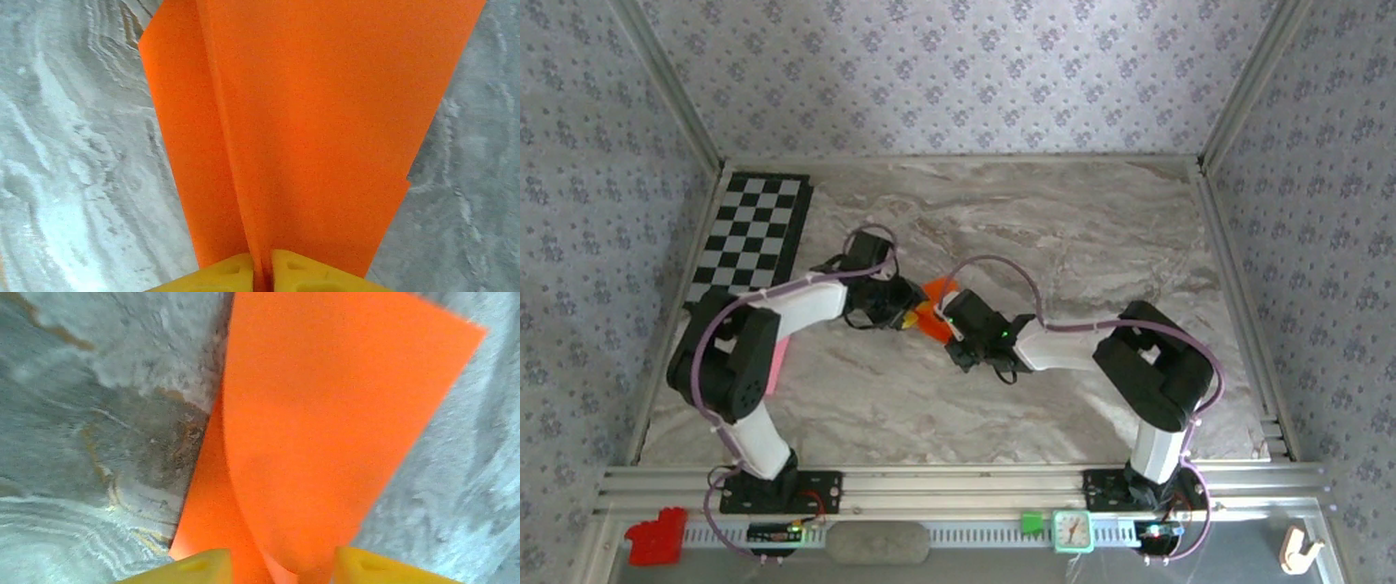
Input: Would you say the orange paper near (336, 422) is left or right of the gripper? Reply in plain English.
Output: I'd say right.
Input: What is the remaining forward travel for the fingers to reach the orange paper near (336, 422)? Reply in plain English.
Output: About 2.0 inches, forward only.
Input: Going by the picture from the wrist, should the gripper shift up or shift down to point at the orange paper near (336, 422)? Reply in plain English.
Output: That's a move up.
